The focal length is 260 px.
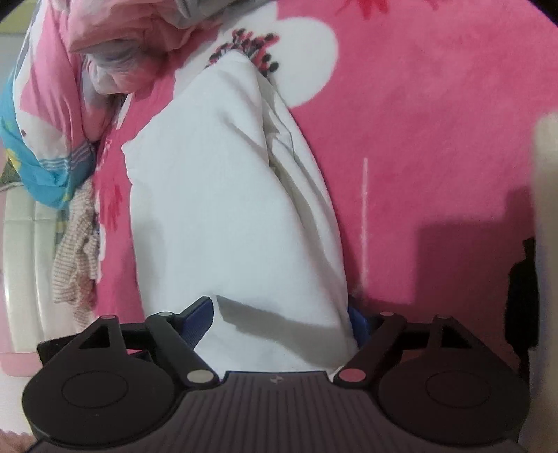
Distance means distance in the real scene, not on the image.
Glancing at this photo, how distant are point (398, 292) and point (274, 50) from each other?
20.8 centimetres

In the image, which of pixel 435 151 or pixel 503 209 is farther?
pixel 435 151

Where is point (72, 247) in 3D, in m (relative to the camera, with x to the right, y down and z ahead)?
(-0.570, 0.023, 0.550)

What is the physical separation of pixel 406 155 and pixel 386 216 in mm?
36

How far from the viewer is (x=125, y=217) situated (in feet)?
1.232

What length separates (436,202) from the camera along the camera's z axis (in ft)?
0.386

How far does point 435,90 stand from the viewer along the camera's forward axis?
111 mm

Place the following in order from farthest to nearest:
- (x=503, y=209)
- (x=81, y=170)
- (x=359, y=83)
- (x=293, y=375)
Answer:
(x=81, y=170)
(x=359, y=83)
(x=503, y=209)
(x=293, y=375)

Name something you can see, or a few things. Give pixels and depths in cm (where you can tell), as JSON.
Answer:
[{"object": "blue patterned cloth", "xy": [38, 167]}, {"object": "checked beige cloth", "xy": [77, 258], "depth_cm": 53.3}, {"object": "white garment", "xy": [227, 209]}]

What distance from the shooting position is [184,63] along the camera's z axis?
10.54 inches

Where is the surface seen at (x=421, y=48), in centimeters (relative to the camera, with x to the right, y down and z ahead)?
(8.7, -11.8, 11.1)

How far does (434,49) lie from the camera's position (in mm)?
106

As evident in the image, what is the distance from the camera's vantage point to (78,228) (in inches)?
20.85

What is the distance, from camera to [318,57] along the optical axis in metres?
0.156

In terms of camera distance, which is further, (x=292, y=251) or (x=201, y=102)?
(x=201, y=102)

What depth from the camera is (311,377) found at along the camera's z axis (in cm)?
6.0

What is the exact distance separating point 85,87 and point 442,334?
65.3 centimetres
